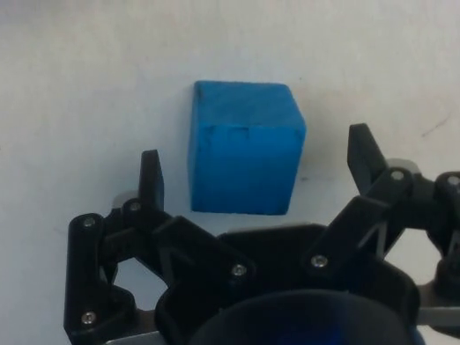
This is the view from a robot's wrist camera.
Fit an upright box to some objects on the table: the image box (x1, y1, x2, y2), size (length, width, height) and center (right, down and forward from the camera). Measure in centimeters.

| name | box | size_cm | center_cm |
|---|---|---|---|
| blue cube | [189, 81, 306, 215] | [5.0, 4.8, 5.1] | [0.4, -1.5, 27.4] |

